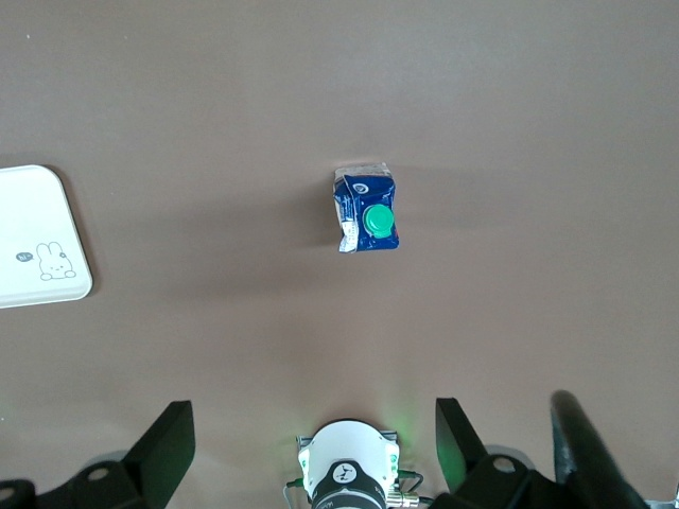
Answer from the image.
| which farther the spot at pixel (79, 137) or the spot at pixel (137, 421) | The spot at pixel (137, 421) |
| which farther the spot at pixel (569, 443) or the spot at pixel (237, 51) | The spot at pixel (237, 51) |
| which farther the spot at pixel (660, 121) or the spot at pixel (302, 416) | The spot at pixel (302, 416) |
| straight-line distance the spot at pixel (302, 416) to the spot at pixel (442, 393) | 258 mm |
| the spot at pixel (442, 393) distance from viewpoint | 734 mm |
